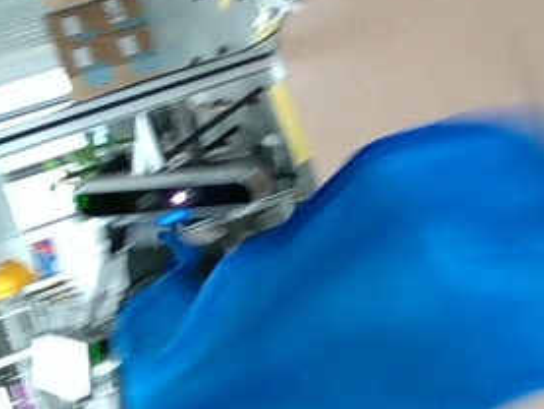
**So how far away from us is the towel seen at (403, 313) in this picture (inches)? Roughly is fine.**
12 in

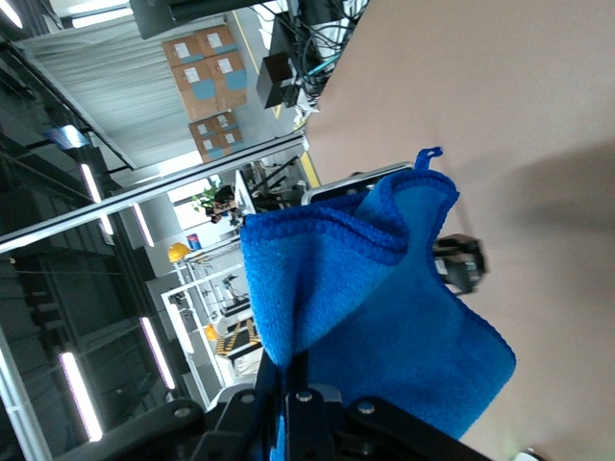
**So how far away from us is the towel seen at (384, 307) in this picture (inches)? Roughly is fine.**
7 in

